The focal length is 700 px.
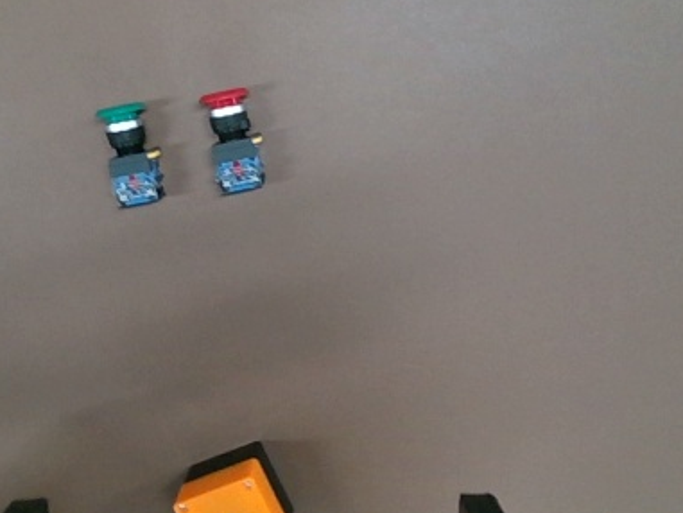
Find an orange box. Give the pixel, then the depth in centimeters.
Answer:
(235, 512), 56.0 centimeters

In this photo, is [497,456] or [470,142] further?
[497,456]

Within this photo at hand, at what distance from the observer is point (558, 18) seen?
21.02 inches

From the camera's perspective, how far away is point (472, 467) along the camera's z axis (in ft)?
2.035

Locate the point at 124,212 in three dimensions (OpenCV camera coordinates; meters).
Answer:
(-0.180, -0.036, 0.566)

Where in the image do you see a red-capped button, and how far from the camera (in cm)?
(235,144), 52.7 cm

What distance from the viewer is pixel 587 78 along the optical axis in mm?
544

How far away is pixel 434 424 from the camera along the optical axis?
2.002 feet

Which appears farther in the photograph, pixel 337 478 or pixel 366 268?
pixel 337 478

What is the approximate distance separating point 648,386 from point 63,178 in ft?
1.710

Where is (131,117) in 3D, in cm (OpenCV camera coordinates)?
(-16.2, -10.7, 52.5)

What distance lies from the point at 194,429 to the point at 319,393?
117 mm

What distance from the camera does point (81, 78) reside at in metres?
0.540

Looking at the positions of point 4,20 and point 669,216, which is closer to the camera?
point 4,20

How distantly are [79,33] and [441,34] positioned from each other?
0.282 metres

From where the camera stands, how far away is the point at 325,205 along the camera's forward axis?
1.856 ft

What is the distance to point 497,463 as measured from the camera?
2.033ft

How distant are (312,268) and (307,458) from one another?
17.5 centimetres

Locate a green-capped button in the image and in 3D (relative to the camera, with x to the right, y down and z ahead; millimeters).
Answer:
[131, 153], at (-166, -81, 539)

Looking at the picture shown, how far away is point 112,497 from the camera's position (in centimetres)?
62.5
